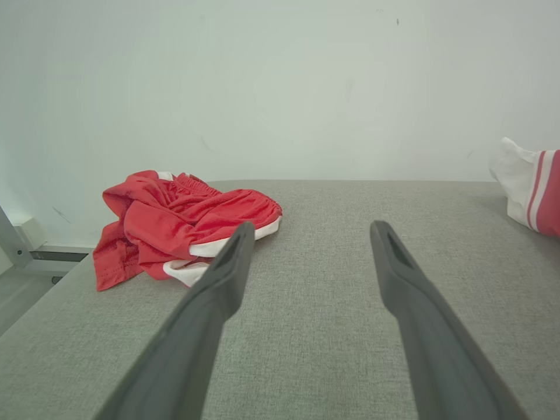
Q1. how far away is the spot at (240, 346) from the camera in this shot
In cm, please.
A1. 22.1 centimetres

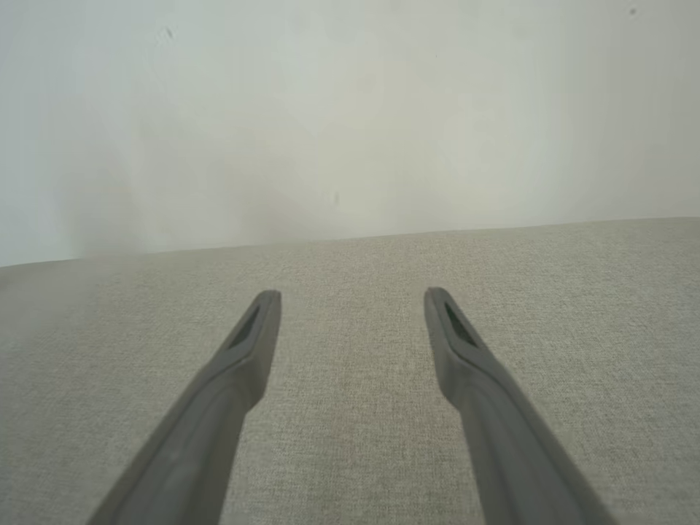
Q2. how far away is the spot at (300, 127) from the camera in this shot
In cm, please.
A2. 52.5 centimetres

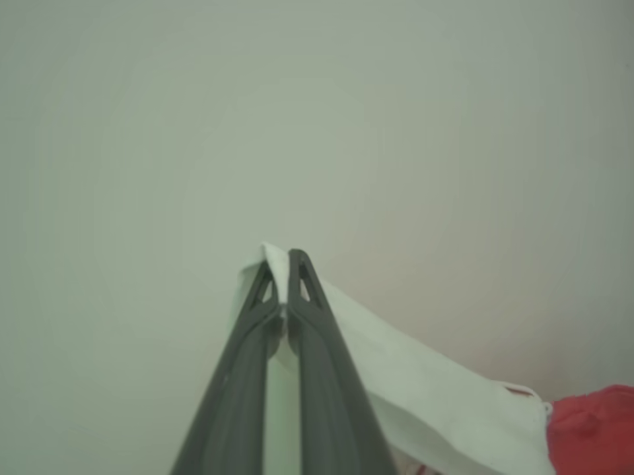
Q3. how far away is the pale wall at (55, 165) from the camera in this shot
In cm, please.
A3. 20.9 centimetres

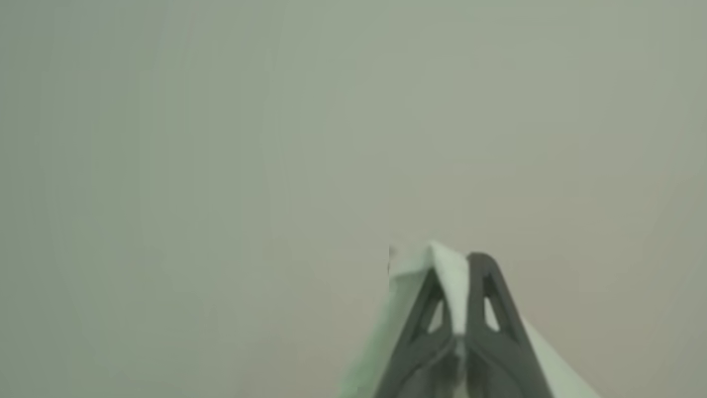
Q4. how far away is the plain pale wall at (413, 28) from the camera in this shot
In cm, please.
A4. 37.6 centimetres

